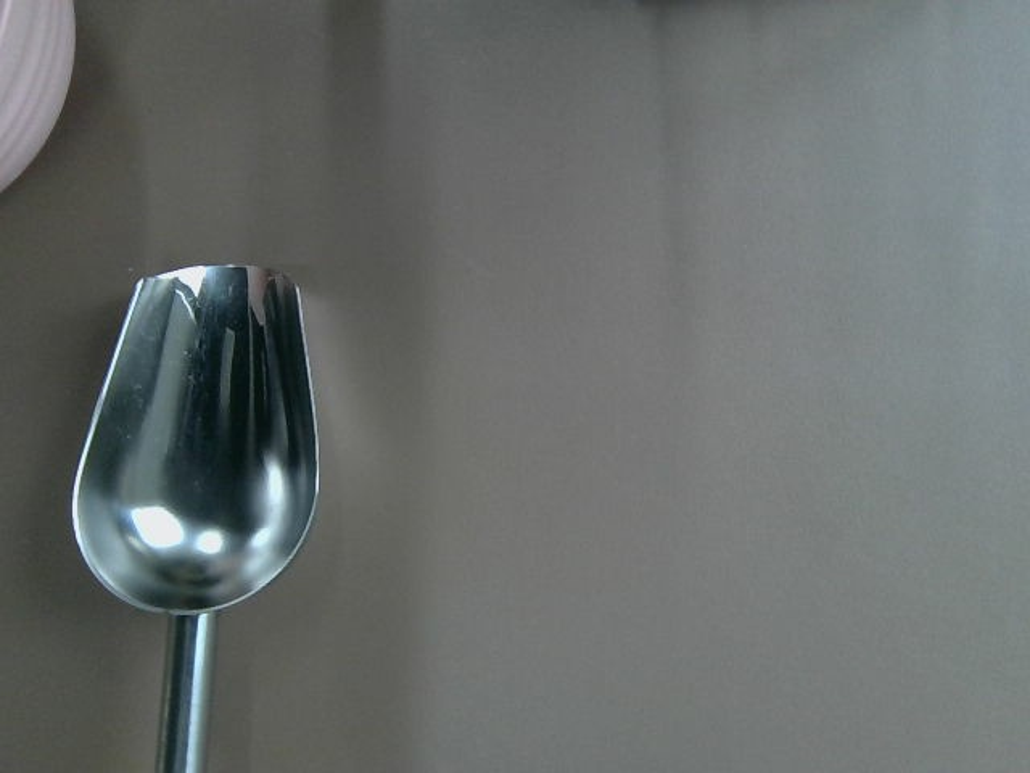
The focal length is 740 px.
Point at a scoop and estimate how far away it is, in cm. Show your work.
Pixel: (198, 467)
Edge pixels: (76, 483), (299, 544)
Size in the image = sqrt((299 - 76)**2 + (544 - 483)**2) = 231 px
Actual size ~ 9.4 cm
Distance from the camera = focal length * actual size / size in the image = 740 * 9.4 / 231 = 30.1 cm
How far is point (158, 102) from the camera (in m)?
0.339
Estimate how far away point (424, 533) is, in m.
0.334
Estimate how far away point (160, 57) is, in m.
0.340
